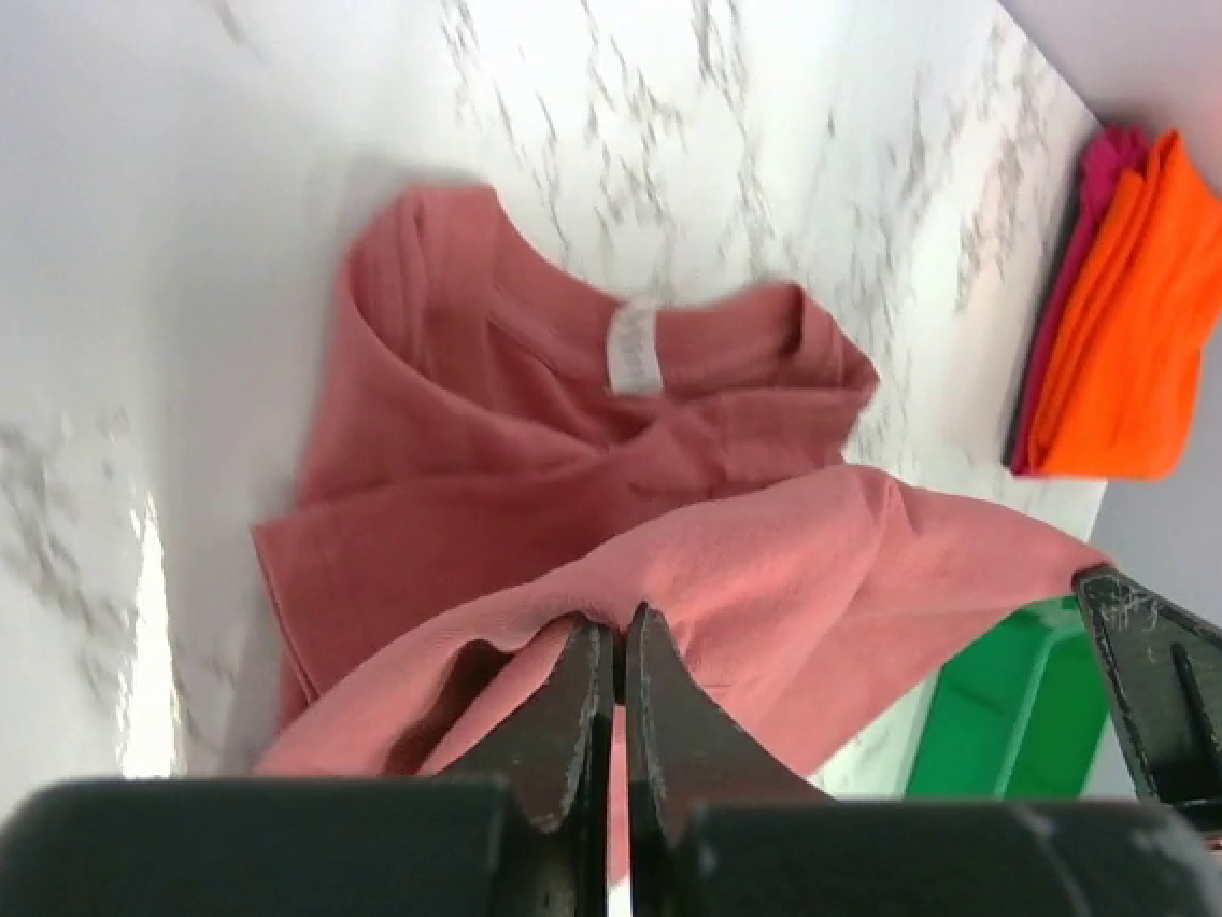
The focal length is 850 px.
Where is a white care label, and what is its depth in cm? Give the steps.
Location: (633, 364)
Endpoints: (628, 304), (636, 394)
Apparent span = √((636 − 628)² + (394 − 304)²) = 90 px
Real span ≈ 3.0 cm
Distance = focal length × real span ÷ apparent span = 850 × 3.0 ÷ 90 = 28.3 cm
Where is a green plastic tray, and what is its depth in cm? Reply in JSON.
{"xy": [1020, 709], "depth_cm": 53.0}
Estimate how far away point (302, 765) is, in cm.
19.1
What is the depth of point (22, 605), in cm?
18.5
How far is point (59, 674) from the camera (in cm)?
19.4
